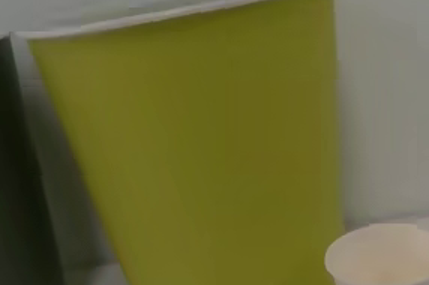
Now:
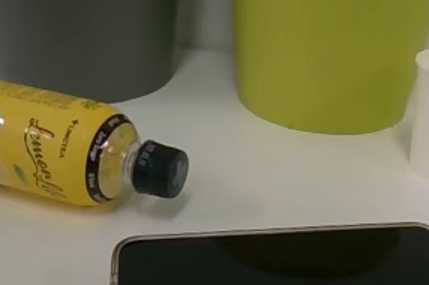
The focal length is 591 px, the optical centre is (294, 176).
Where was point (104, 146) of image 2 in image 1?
out of view
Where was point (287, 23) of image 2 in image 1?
[165, 253]
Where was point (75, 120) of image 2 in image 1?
out of view
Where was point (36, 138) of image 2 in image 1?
out of view
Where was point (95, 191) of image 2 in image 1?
out of view
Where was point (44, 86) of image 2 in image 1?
out of view
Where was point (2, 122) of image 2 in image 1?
out of view
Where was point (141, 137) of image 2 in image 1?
out of view
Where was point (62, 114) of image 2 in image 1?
out of view
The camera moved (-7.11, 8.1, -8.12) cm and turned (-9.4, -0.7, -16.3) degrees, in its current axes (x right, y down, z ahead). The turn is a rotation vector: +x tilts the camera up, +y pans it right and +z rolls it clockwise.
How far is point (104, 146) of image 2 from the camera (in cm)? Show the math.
Same point in image 1: out of view, so can't triangulate
Depth by eye ≈ 33.2 cm
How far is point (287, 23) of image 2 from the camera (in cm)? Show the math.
Same point in image 1: (165, 253)
Lens distortion: small
Corrected for the turn = (165, 253) rotated by (9.4, 0.7, 16.3) degrees = (170, 119)
Parallax in x = 170 - 287 = -117 px
Pixels from centre = 170 - 294 = -124 px
Depth = (focal length * move right - pixels from centre * move ahead) / parallax = (591 * (-7.11) - (-124) * (-8.12)) / (-117) = (-4202.01 - 1006.88) / (-117) = -5208.89 / (-117) = 44.5 cm
